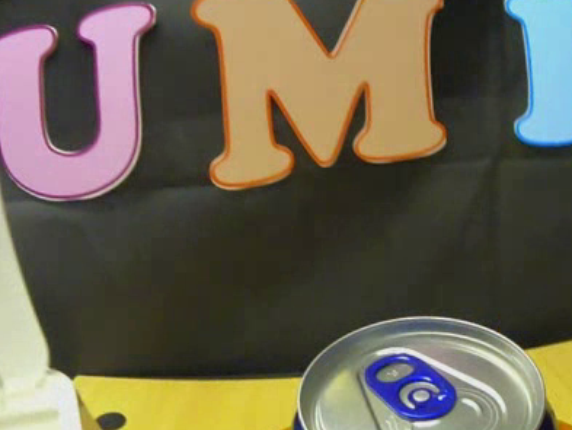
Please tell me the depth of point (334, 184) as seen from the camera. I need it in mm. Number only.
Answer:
635
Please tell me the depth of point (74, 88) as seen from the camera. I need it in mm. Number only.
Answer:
595
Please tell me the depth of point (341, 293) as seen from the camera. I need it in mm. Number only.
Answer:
675
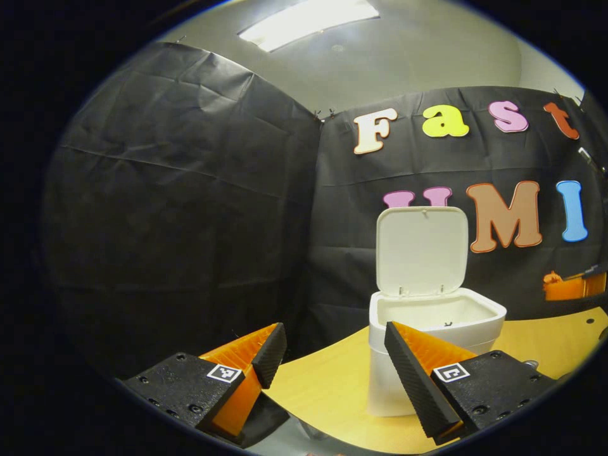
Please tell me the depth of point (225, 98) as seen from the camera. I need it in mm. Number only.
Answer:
555
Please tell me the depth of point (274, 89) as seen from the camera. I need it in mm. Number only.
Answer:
768
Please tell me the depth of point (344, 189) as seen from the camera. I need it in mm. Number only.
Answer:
990
